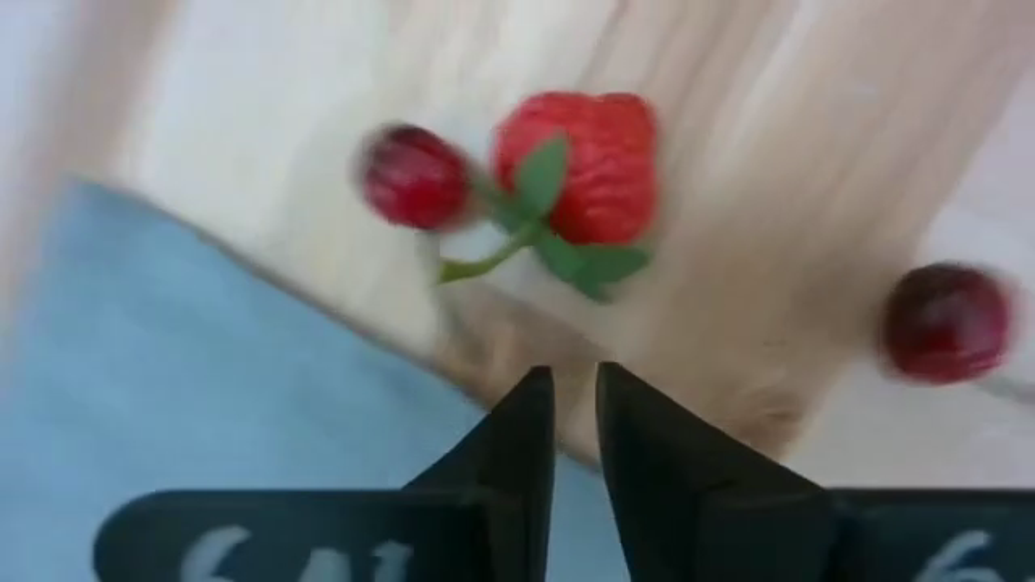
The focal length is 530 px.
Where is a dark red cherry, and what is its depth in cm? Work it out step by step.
Location: (418, 175)
Edges: (361, 178), (469, 178)
Size in pixels = 469 − 361 = 108 px
True size ≈ 2.2 cm
Depth = focal length × true size / size in pixels = 530 × 2.2 / 108 = 10.8 cm
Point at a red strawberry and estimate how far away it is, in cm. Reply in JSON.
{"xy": [584, 162], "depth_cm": 9.3}
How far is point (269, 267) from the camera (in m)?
0.132
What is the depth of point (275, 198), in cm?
13.0
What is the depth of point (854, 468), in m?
0.113
